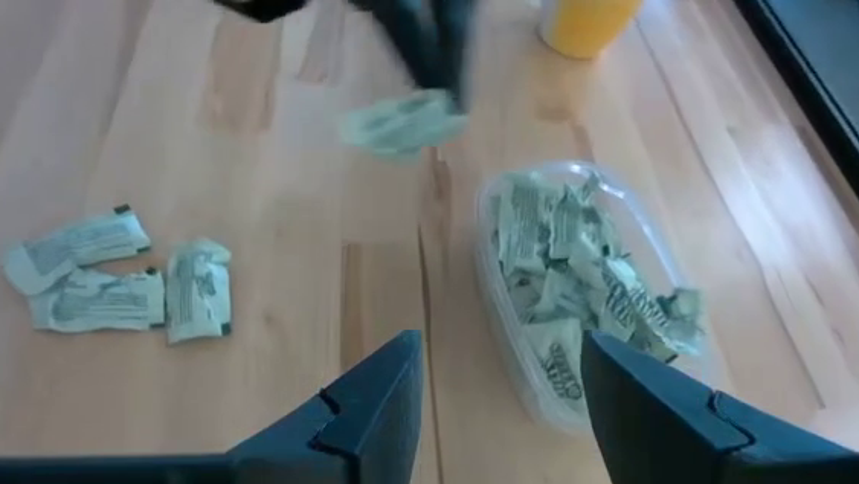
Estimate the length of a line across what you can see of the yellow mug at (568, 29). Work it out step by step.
True size ≈ 6.4 cm
Edge pixels: (539, 29), (621, 29)
Apparent size = 621 - 539 = 82 px
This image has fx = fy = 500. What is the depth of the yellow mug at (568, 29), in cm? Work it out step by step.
Depth = focal length * true size / apparent size = 500 * 6.4 / 82 = 39.0 cm
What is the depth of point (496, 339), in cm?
26.4
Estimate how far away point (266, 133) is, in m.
0.301
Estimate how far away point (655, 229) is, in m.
0.330
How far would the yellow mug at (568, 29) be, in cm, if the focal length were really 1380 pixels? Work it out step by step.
Depth = focal length * true size / apparent size = 1380 * 6.4 / 82 = 107.7 cm
